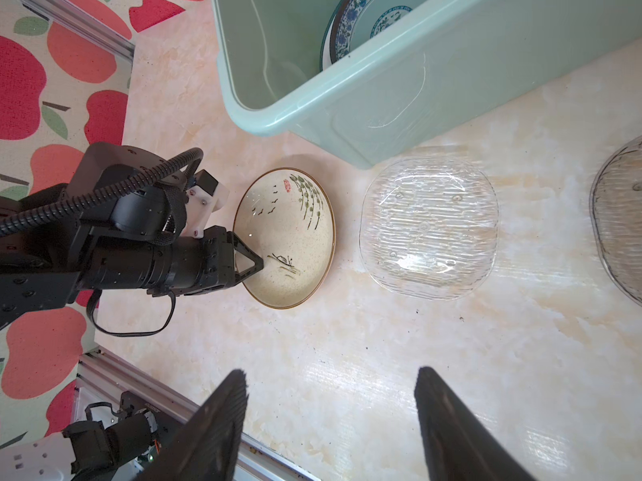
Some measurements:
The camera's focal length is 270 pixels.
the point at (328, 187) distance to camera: 36.8 centimeters
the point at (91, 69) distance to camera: 66.2 centimeters
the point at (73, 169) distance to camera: 64.8 centimeters
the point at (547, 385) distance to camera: 24.4 centimeters
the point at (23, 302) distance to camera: 19.9 centimeters
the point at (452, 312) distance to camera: 28.6 centimeters
